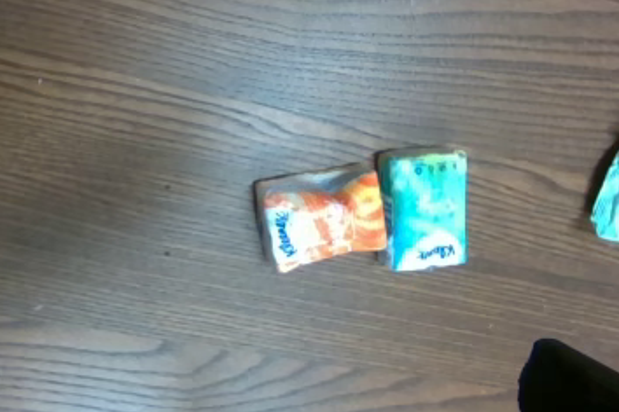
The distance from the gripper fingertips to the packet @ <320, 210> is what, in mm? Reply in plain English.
I estimate 249 mm.
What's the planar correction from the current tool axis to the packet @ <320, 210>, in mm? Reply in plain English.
You'd move 42 mm right and 104 mm down.
